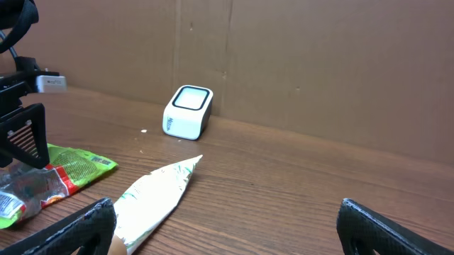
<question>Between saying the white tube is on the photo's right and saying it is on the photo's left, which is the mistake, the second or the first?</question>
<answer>the first</answer>
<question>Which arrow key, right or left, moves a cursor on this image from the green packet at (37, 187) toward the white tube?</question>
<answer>right</answer>
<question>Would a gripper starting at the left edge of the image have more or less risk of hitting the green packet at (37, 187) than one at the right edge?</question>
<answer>more</answer>
